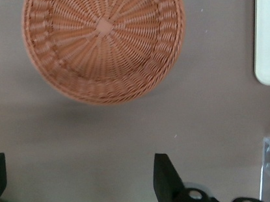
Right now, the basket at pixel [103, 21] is 0.36 m from the gripper tips.
